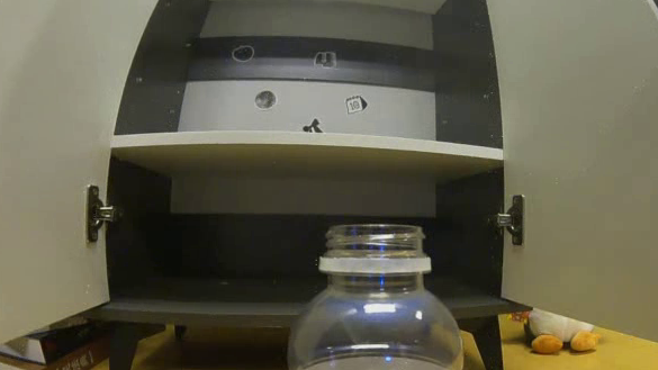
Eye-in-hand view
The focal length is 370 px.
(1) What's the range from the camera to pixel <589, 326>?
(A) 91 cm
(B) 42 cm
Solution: B
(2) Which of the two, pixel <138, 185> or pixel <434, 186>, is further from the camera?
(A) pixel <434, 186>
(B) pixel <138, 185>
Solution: A
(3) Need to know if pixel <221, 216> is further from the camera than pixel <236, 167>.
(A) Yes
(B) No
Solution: A
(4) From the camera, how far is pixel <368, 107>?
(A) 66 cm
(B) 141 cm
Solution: A
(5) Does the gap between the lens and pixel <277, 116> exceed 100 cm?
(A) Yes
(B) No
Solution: B
